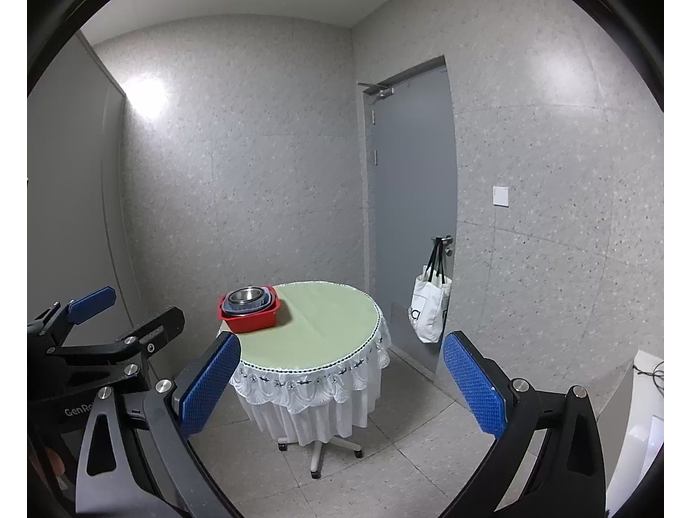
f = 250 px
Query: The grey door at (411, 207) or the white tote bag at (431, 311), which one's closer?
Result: The white tote bag.
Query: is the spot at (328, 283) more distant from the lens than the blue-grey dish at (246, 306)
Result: Yes.
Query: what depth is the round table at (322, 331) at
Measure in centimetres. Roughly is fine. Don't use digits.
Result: Eighty centimetres.
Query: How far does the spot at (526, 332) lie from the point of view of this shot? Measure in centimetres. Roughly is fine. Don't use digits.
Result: Ninety-two centimetres.
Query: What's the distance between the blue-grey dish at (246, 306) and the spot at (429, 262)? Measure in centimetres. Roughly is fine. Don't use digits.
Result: One hundred nine centimetres.
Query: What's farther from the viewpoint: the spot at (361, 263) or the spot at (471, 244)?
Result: The spot at (361, 263).
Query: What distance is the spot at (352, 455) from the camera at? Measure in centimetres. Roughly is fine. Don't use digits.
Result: One hundred eight centimetres.
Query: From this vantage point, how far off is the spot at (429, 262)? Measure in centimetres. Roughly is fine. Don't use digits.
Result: One hundred forty-four centimetres.
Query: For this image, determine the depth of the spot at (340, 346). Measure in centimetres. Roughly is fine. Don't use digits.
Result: Seventy-one centimetres.
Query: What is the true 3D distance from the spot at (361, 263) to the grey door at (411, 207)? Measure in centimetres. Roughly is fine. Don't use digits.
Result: Seventy-one centimetres.
